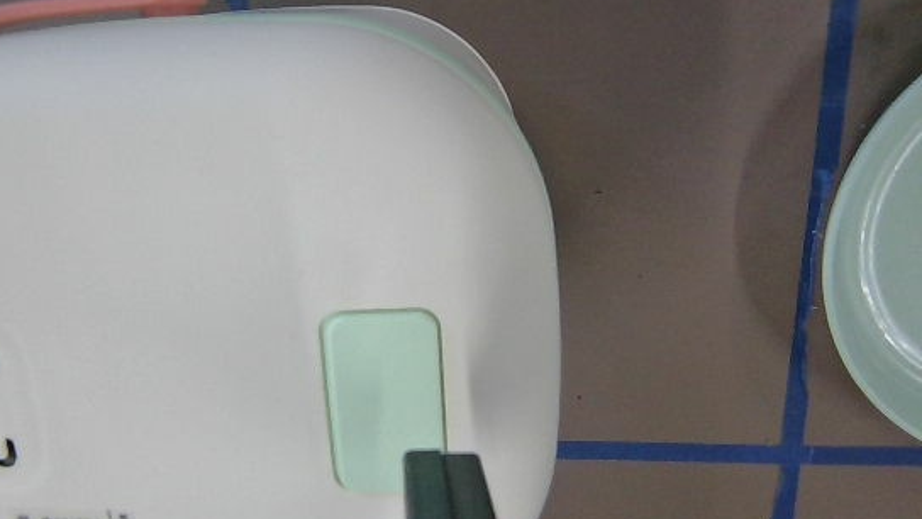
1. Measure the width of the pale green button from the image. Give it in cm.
roughly 2.5 centimeters
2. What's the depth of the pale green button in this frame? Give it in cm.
roughly 16.8 centimeters
